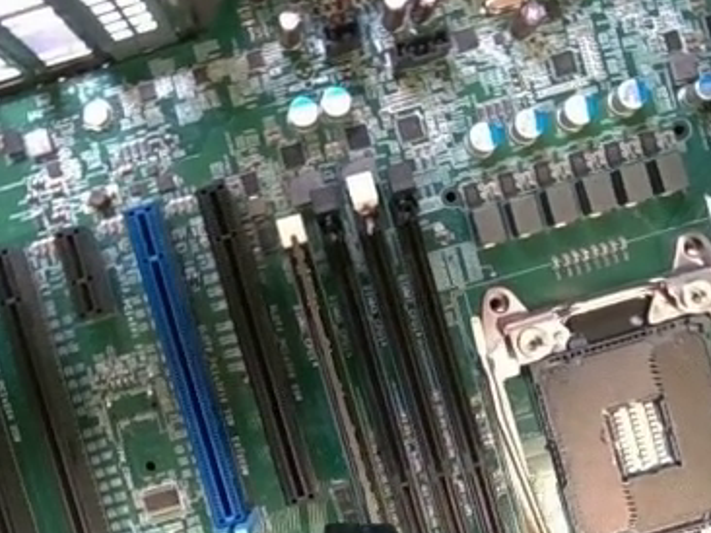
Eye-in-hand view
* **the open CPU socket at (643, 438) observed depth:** 8.5 in.
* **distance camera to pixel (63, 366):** 8.3 in.
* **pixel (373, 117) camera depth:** 8.6 in.
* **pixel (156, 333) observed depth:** 8.4 in.
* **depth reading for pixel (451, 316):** 8.5 in.
